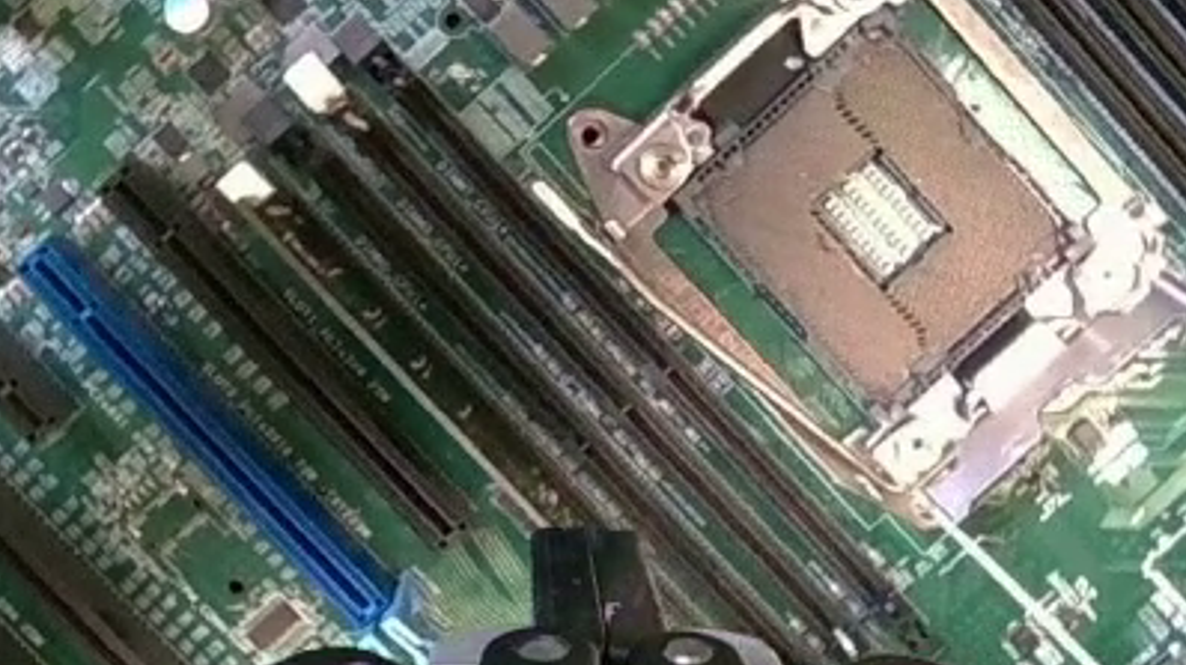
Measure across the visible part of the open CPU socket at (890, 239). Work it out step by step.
Real size ≈ 8.5 cm
Edge pixels: (724, 54), (1044, 411)
Size in pixels = √((1044 − 724)² + (411 − 54)²) = 479 px
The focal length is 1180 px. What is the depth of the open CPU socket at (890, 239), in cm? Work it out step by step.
Depth = focal length × real size ÷ size in pixels = 1180 × 8.5 ÷ 479 = 20.9 cm
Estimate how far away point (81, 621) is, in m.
0.214
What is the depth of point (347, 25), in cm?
19.6
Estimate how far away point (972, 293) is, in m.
0.215
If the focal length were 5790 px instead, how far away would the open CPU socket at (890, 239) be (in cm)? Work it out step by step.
Depth = focal length × real size ÷ size in pixels = 5790 × 8.5 ÷ 479 = 102.7 cm
